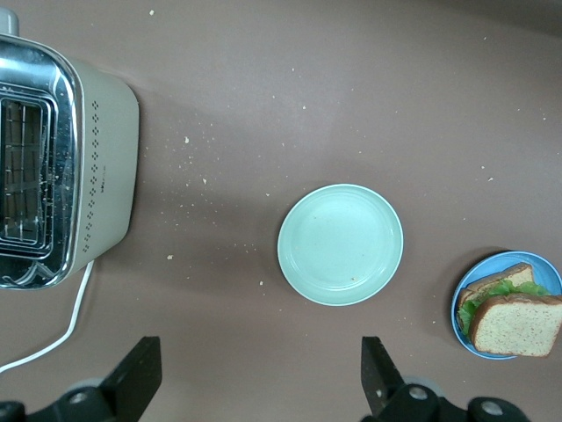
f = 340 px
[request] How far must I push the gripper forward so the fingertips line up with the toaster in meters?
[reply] 0.167 m.
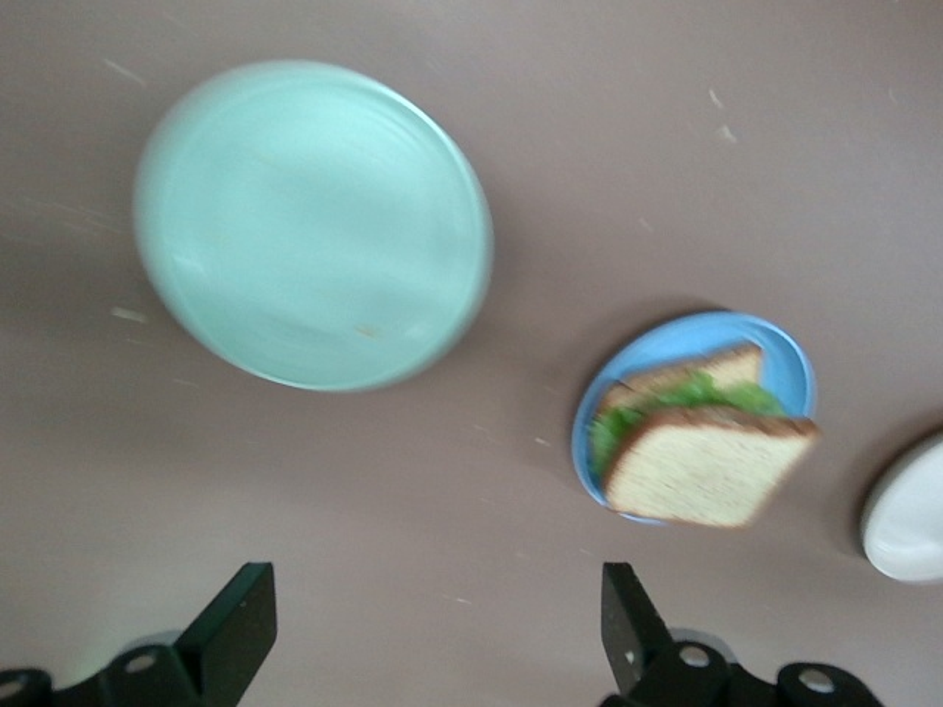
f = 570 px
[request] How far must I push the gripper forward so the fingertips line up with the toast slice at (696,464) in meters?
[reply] 0.258 m.
